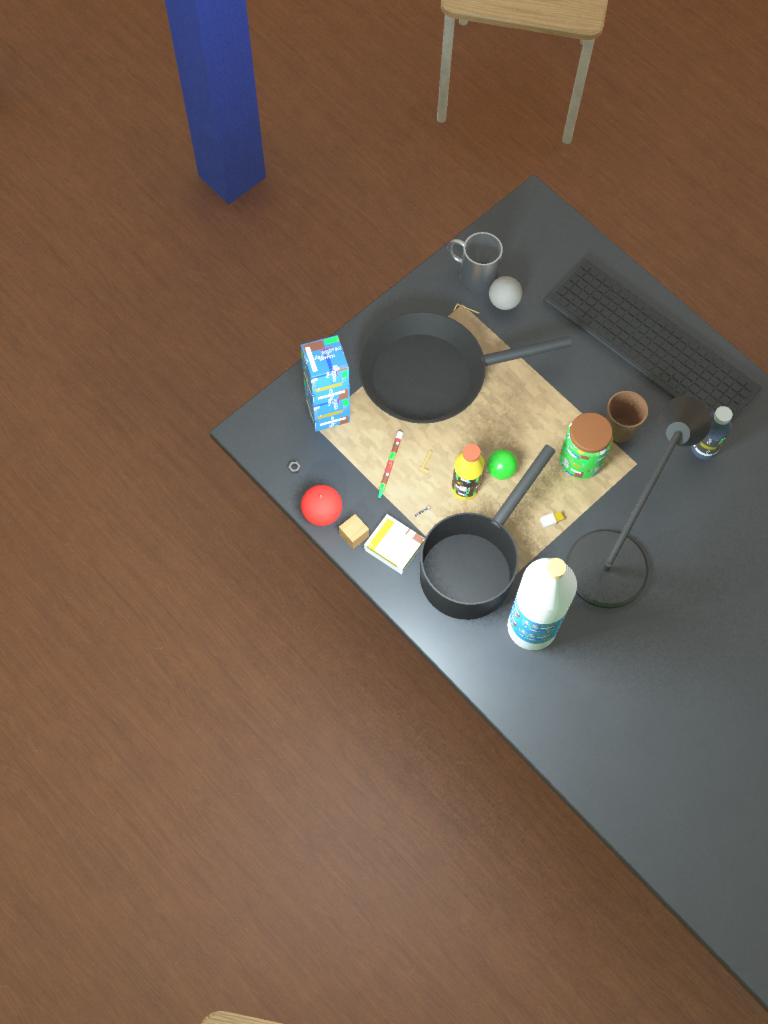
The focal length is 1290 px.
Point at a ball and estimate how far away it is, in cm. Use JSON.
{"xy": [502, 464], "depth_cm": 235.5}
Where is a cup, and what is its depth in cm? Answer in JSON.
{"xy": [626, 414], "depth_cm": 243.4}
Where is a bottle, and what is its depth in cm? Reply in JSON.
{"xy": [715, 434], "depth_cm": 233.1}
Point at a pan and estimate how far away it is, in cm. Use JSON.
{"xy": [431, 366], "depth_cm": 248.6}
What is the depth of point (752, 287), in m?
3.671
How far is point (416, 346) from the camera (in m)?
2.502
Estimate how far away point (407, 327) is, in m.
2.499
